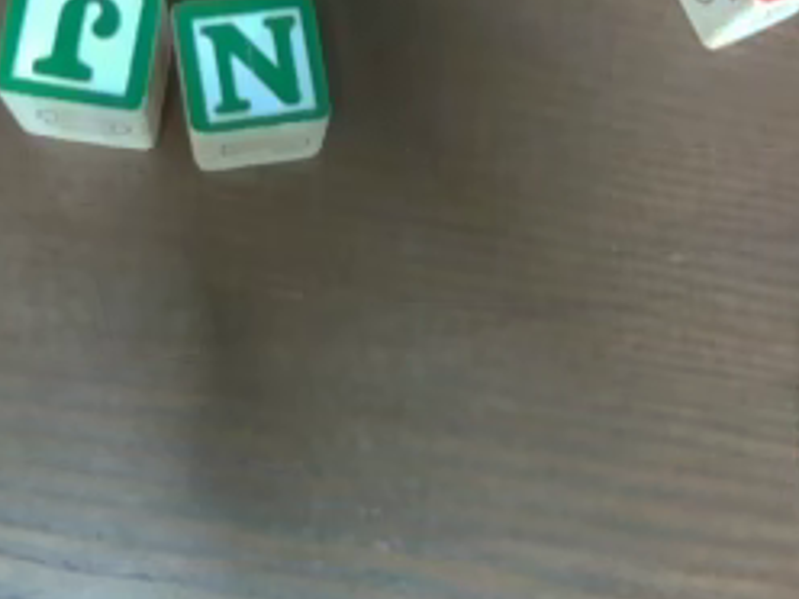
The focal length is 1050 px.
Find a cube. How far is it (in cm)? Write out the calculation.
Pixel: (259, 107)
Opposite edges: (185, 89), (322, 69)
Size in pixels = √((322 − 185)² + (89 − 69)²) = 138 px
Actual size ≈ 2.8 cm
Depth = focal length × actual size ÷ size in pixels = 1050 × 2.8 ÷ 138 = 21.3 cm
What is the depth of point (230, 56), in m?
0.216
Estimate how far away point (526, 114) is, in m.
0.256
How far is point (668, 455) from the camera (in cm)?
25.2
